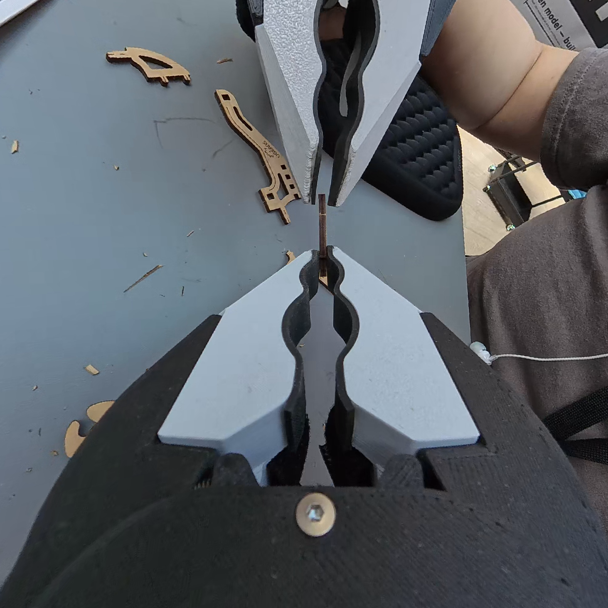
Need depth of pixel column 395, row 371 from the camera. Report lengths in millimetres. Looks like 78 mm.
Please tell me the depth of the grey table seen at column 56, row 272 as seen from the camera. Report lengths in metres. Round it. Around 0.13 m.
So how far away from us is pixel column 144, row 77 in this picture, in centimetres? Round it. Its depth is about 16 cm.
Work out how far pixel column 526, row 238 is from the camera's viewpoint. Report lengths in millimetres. 279 mm from the camera.
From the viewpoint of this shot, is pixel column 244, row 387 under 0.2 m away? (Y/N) Y
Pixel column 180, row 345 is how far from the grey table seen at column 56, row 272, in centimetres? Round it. My estimate is 7 cm.
